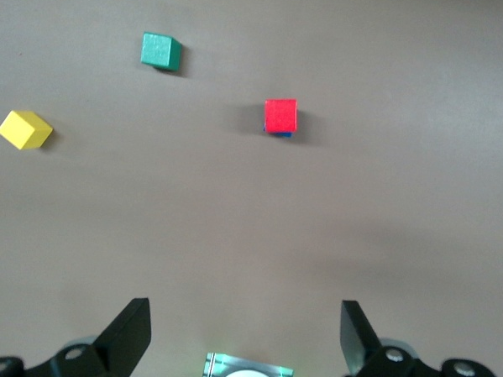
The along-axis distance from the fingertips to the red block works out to 37.0 cm.
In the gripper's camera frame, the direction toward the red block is up.
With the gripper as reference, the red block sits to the right.
